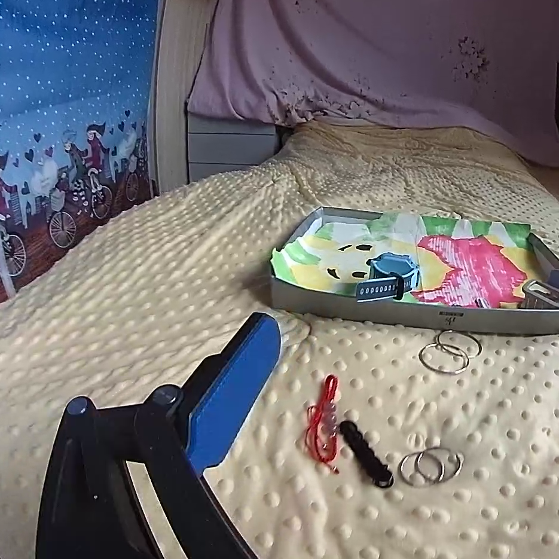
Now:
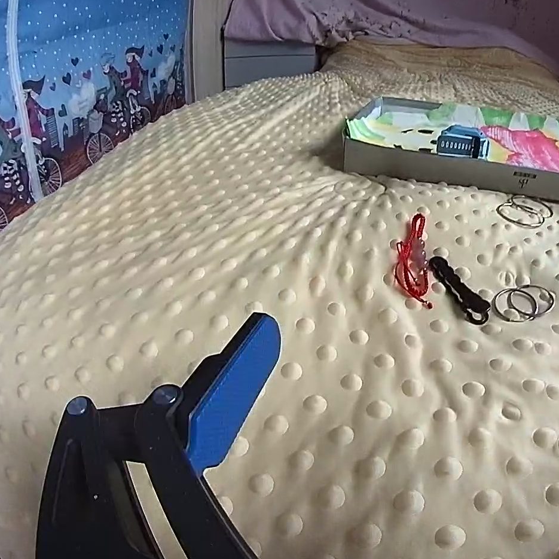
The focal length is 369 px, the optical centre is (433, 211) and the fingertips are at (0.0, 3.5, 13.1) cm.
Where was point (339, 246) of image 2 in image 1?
[256, 407]
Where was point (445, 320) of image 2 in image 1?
[350, 486]
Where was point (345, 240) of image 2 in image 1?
[262, 402]
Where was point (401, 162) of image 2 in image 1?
[325, 304]
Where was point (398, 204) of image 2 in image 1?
[315, 358]
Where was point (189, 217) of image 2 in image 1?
[125, 361]
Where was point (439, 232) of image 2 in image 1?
[352, 391]
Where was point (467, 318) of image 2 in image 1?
[373, 483]
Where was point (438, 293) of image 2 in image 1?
[346, 458]
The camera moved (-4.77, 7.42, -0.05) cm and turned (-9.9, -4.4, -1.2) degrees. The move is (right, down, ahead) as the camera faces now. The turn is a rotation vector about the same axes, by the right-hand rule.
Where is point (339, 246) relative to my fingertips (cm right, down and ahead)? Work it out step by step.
Match in image 1: (256, 407)
Lens distortion: too large to triangulate
Depth ≈ 24.5 cm
Right of the camera ≈ -6.4 cm
Down from the camera ≈ 2.3 cm
Offset = (right, down, depth) - fingertips = (-6.4, 2.3, 24.5) - (0.0, 3.5, 13.1) = (-6.4, -1.2, 11.4) cm
Between the fingers? no
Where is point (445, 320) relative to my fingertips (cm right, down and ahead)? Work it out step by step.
Match in image 1: (350, 486)
Lens distortion: too large to triangulate
Depth ≈ 21.1 cm
Right of the camera ≈ 0.7 cm
Down from the camera ≈ 6.4 cm
Offset = (right, down, depth) - fingertips = (0.7, 6.4, 21.1) - (0.0, 3.5, 13.1) = (0.7, 2.9, 8.0) cm
Between the fingers? no
